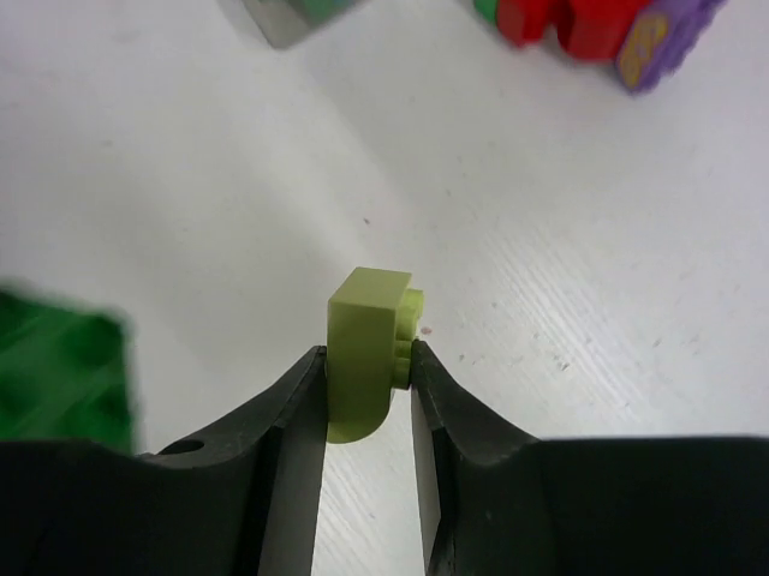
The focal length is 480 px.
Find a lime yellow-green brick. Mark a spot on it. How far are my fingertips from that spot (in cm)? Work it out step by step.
Where the fingertips would meet: pixel (370, 353), depth ≈ 14.9 cm
Lime yellow-green brick: pixel (364, 342), depth ≈ 13.2 cm
Forward = object depth − fingertip depth = 13.2 − 14.9 = -1.7 cm
Right of the fingertips ≈ -0.1 cm
Down from the fingertips ≈ -0.5 cm
Total distance = √(forward² + right² + down²) = √((-1.7)² + (-0.1)² + (-0.5)²) = 1.8 cm
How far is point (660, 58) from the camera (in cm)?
22.7
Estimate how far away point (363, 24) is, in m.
0.272
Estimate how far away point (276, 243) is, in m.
0.275
